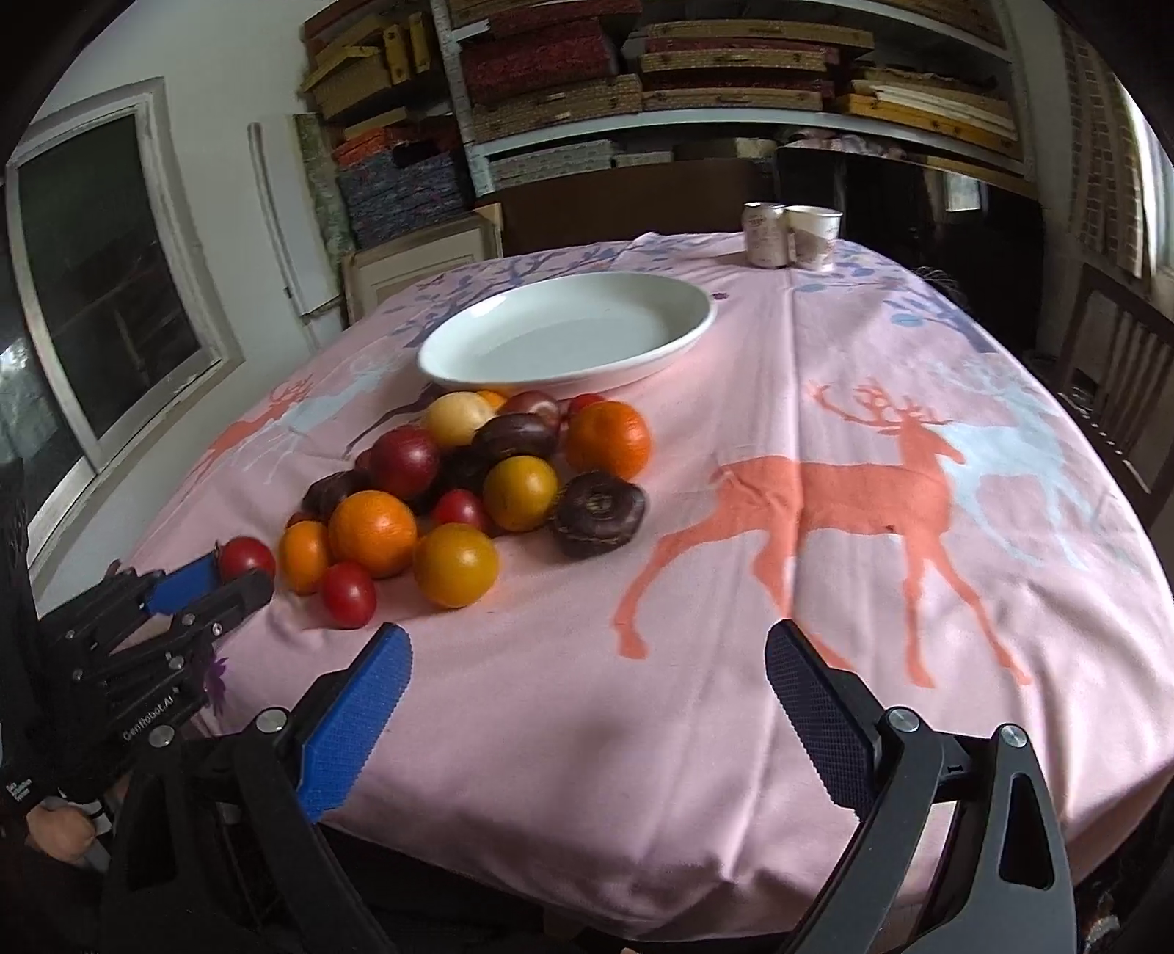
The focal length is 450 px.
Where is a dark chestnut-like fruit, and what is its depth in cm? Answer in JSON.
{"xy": [601, 511], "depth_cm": 20.2}
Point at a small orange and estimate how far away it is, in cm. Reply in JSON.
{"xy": [609, 435], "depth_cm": 22.0}
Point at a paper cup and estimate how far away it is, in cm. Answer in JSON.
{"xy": [813, 227], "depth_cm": 45.1}
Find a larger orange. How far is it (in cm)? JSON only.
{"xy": [373, 525], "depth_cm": 19.4}
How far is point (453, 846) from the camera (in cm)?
11.1
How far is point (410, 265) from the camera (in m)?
1.32
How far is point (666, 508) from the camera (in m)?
0.22
